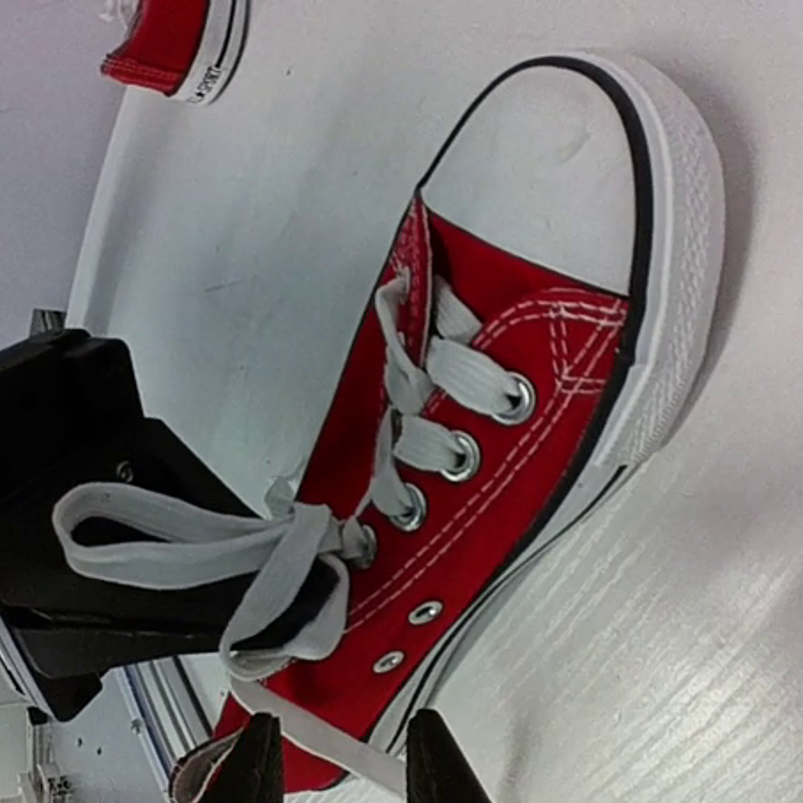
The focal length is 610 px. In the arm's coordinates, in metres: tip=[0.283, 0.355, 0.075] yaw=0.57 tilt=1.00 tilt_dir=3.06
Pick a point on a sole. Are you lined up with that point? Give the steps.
Sole: pixel (680, 246)
Going straight down, the gripper lands at: (592, 634)
Error right in the image ~ 0.040 m
Error up in the image ~ 0.084 m
Image right, in the arm's axes = (cos(yaw), sin(yaw)) = (cos(0.57), sin(0.57)) = (0.842, 0.540)
Image up, in the arm's axes = (-sin(yaw), cos(yaw)) = (-0.540, 0.842)
Move = error right * image right + error up * image up = 0.040 * (0.842, 0.540) + 0.084 * (-0.540, 0.842) = (-0.012, 0.092) m
Target = tip + move = (0.283, 0.355) + (-0.012, 0.092) = (0.271, 0.447) m
Length of the move = sqrt((-0.012)**2 + 0.092**2) = 0.093 m
Lined up (within 0.02 m)? 0.093 >= 0.02, so no
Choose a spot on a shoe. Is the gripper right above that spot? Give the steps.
Shoe: pixel (179, 52)
Going straight down, the gripper lands at: (592, 634)
Error right in the image ~ -0.204 m
Error up in the image ~ 0.282 m
Image right, in the arm's axes = (cos(yaw), sin(yaw)) = (cos(0.57), sin(0.57)) = (0.842, 0.540)
Image up, in the arm's axes = (-sin(yaw), cos(yaw)) = (-0.540, 0.842)
Move = error right * image right + error up * image up = -0.204 * (0.842, 0.540) + 0.282 * (-0.540, 0.842) = (-0.324, 0.127) m
Target = tip + move = (0.283, 0.355) + (-0.324, 0.127) = (-0.041, 0.482) m
Length of the move = sqrt((-0.324)**2 + 0.127**2) = 0.348 m
Lined up (within 0.02 m)? 0.348 >= 0.02, so no
